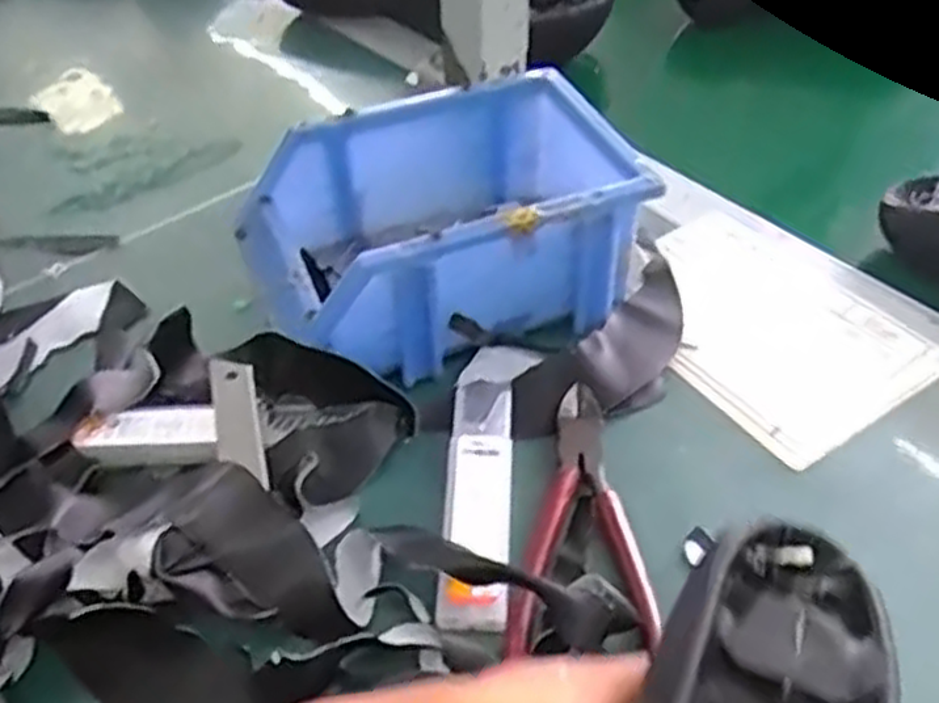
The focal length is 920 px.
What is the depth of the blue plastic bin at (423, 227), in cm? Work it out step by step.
Edge pixels: (261, 296), (658, 175)
True size ≈ 20.1 cm
Size in pixels = √((658 - 261)² + (296 - 175)²) = 415 px
Distance = focal length · true size / size in pixels = 920 · 20.1 / 415 = 44.6 cm
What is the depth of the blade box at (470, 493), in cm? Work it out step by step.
Edge pixels: (471, 384), (460, 631)
True size ≈ 9.8 cm
Size in pixels = √((471 - 460)² + (631 - 384)²) = 247 px
Distance = focal length · true size / size in pixels = 920 · 9.8 / 247 = 36.5 cm
